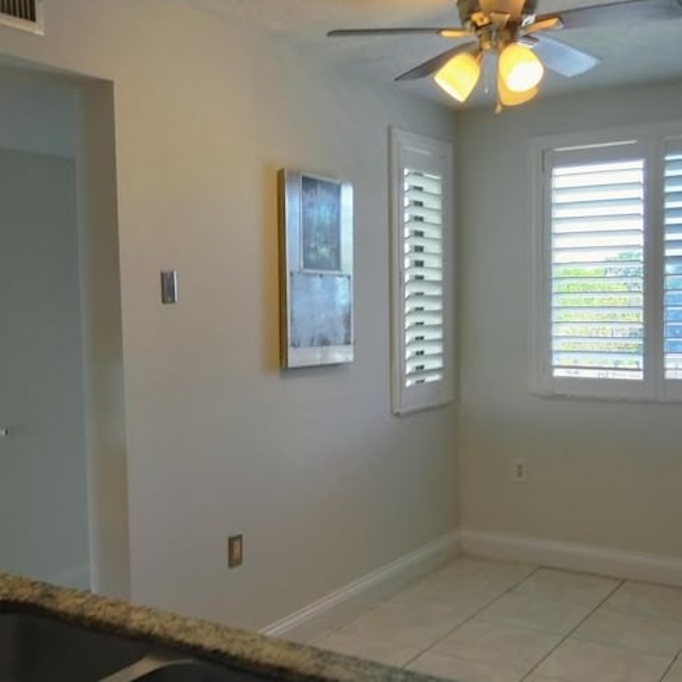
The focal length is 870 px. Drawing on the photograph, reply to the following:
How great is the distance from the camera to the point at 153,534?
9.72ft

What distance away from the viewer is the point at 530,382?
15.5 feet

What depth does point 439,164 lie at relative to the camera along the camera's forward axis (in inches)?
184

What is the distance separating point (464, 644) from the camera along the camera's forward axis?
3.66 meters

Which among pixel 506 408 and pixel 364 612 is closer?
pixel 364 612

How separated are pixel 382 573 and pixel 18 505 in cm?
181

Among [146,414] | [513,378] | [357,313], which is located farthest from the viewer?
[513,378]

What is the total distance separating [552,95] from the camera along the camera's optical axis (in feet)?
15.0

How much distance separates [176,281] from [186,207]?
0.27 meters

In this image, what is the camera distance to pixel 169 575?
3.04 m

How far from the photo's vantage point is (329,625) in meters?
3.83

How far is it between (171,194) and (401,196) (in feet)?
5.26

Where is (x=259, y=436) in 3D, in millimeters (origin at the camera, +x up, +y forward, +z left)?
(-378, 3439, 323)

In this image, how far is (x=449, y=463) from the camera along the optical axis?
4875 mm

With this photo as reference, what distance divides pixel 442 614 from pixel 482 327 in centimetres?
161

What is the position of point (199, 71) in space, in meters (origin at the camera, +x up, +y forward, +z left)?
(0.96, 3.13, 0.51)

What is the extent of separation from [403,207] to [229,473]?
1.73 metres

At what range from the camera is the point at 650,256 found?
14.2 ft

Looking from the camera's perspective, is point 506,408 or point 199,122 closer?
point 199,122

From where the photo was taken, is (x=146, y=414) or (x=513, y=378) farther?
(x=513, y=378)

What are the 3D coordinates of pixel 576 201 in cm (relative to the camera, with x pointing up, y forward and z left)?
(72, 453, -121)

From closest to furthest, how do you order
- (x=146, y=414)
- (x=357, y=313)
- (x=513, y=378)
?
(x=146, y=414), (x=357, y=313), (x=513, y=378)

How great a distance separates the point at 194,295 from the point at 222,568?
1032 millimetres
